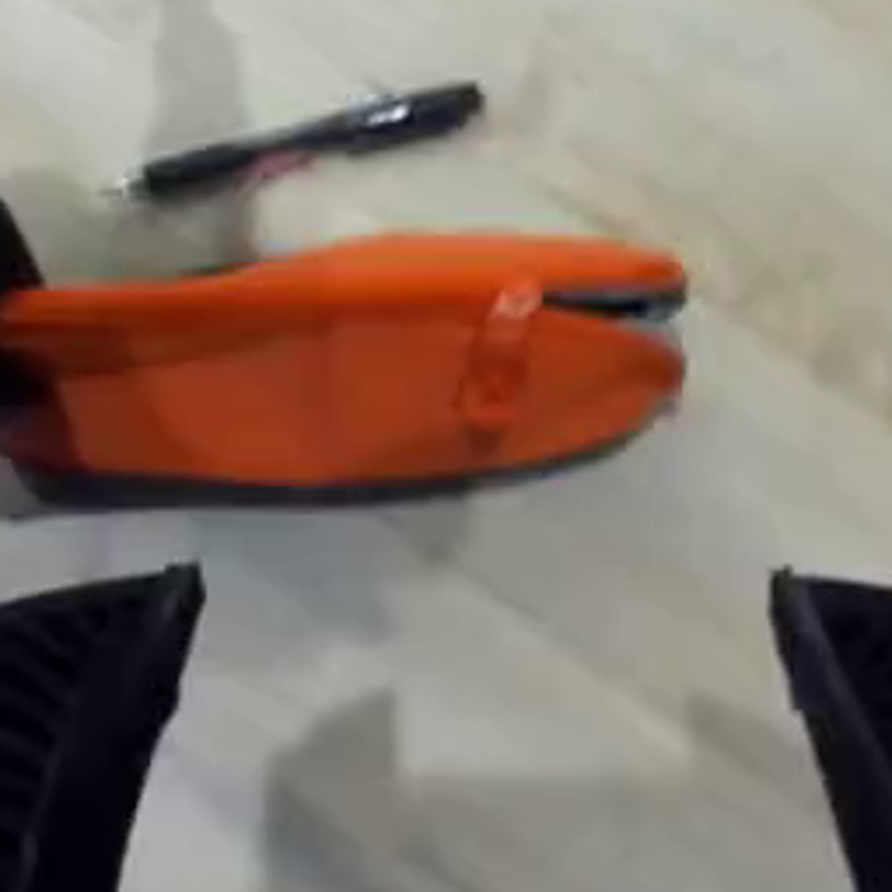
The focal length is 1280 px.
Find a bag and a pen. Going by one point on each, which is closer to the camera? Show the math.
Bag: at (337, 362), depth ≈ 37.6 cm
Pen: at (313, 141), depth ≈ 46.9 cm
Depths: 37.6 < 46.9
Closer to the camera: bag
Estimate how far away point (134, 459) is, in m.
0.405
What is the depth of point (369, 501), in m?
0.451
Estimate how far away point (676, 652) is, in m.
0.450
